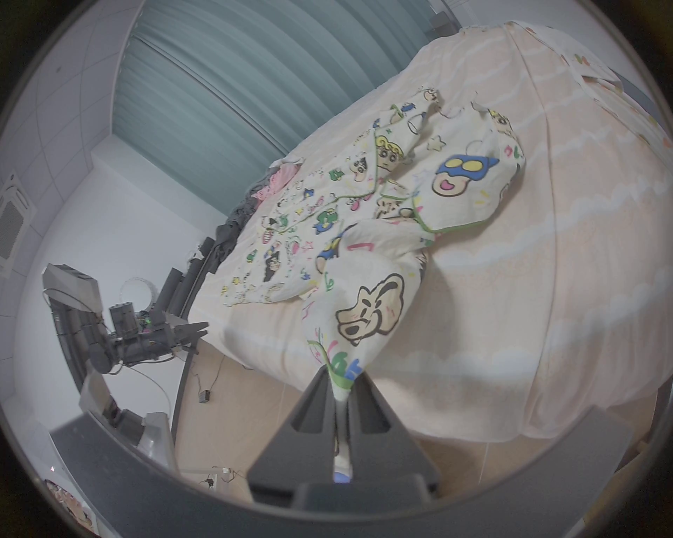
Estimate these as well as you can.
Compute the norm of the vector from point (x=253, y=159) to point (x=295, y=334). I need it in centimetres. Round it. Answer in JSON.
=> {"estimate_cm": 207}
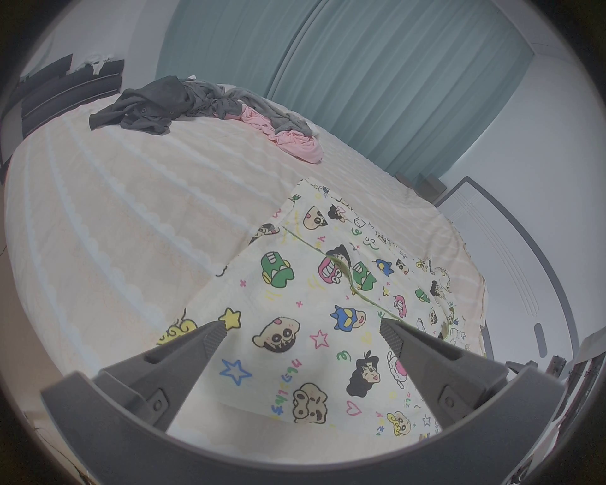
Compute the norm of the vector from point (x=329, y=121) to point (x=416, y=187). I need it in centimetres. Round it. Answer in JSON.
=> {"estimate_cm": 103}
